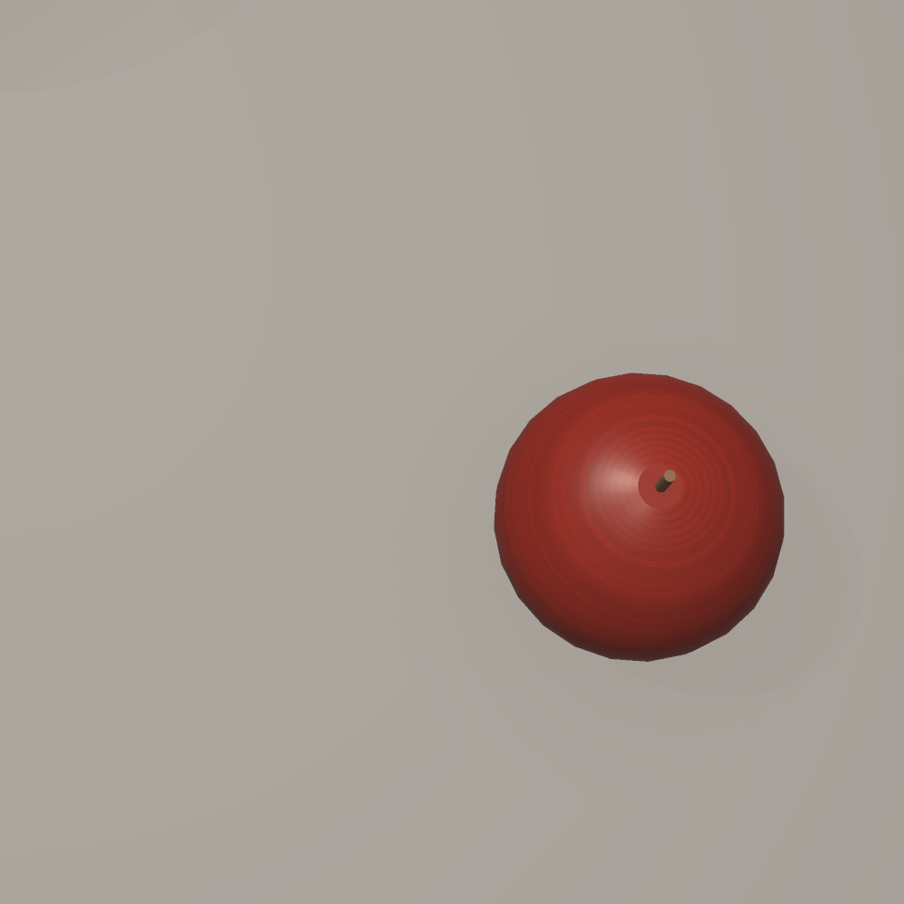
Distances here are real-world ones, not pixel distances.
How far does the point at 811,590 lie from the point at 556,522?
9.4 cm

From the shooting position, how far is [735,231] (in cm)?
33.4

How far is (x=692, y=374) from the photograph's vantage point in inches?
12.70

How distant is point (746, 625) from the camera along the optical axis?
0.305m

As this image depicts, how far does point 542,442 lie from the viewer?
263 millimetres

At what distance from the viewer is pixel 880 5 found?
353 millimetres

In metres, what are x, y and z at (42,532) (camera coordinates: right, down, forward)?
(-0.110, 0.022, 0.310)

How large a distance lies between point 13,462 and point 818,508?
0.221 meters

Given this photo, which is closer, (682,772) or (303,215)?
(682,772)

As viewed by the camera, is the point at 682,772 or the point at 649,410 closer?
the point at 649,410

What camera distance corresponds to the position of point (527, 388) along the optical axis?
321 millimetres

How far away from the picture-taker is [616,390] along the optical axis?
0.868 feet

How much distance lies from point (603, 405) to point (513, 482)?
0.089 ft

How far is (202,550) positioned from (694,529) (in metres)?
0.135

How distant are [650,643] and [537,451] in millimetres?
50

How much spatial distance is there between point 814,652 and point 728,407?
79 millimetres

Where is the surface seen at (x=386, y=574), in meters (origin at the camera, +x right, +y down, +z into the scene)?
(-0.018, 0.033, 0.308)

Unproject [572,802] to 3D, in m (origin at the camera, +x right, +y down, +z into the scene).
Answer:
(0.031, 0.089, 0.293)

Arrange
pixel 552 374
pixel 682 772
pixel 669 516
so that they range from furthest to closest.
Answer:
pixel 552 374
pixel 682 772
pixel 669 516

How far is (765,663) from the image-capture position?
11.91 inches

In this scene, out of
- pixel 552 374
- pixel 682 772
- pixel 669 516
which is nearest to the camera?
pixel 669 516

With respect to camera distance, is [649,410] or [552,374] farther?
[552,374]

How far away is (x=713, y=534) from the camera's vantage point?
248 mm
